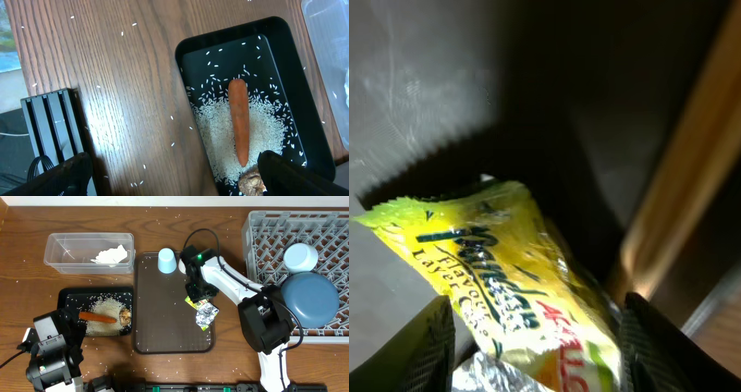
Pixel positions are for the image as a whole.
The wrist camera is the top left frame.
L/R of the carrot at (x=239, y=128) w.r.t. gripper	Right
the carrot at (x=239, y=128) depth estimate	267 millimetres
